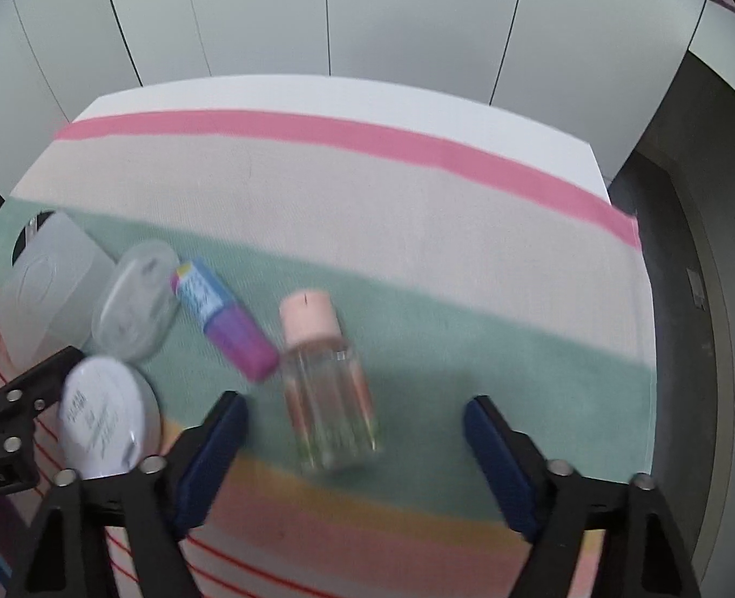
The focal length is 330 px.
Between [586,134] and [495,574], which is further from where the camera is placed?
[586,134]

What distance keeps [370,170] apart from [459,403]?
0.420 feet

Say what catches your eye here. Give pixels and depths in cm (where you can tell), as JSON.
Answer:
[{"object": "white round jar", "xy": [106, 417], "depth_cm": 9.4}, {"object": "pink cap", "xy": [310, 319], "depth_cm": 11.2}, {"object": "purple tube", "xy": [227, 320], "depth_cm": 11.5}, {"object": "striped cloth", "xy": [405, 185], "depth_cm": 17.1}, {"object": "clear oval case", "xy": [138, 298]}]

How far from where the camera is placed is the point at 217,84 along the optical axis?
0.230 metres

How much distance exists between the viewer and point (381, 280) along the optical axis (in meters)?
0.144

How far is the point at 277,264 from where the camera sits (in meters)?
0.146

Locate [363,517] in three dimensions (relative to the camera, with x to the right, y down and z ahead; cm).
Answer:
(-0.1, 7.8, 10.1)

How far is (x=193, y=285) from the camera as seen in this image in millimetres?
120

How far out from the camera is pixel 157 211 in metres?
0.160

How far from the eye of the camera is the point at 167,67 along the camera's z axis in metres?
0.873

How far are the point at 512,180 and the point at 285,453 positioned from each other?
0.614ft

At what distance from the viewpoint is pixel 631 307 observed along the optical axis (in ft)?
0.473

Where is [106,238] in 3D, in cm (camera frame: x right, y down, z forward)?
(-15.5, -3.8, 15.1)

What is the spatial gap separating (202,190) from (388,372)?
142mm

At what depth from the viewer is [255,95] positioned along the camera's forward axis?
21.5cm

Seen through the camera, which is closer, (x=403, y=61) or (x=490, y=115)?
(x=490, y=115)

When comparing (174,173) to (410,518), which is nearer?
(410,518)

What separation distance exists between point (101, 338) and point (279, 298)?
0.089 metres
